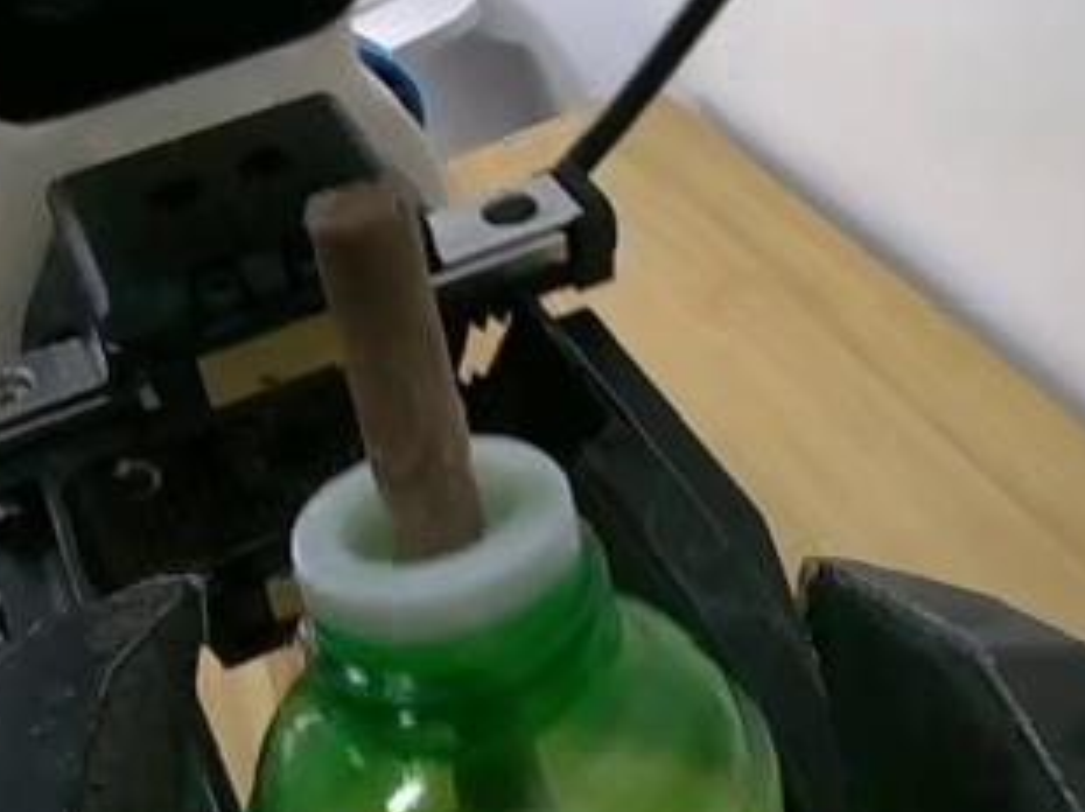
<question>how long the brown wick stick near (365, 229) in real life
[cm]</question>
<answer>Roughly 2.6 centimeters.</answer>
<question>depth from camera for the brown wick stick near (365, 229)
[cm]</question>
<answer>Roughly 9.0 centimeters.</answer>
